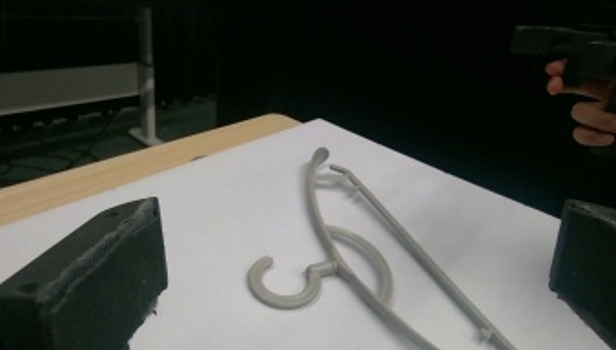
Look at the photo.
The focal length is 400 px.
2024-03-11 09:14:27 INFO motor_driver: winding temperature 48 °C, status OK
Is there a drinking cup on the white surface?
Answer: No, there is no drinking cup on the white surface.
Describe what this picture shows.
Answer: A grey plastic hanger lies on a white surface between two dark gripper jaws, with part of a hand and a dark device at the upper right.
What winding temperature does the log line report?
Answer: 48 °C
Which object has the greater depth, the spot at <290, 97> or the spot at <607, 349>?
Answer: The spot at <290, 97>
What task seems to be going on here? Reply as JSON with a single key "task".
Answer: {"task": "handling a plastic hanger with a gripper"}
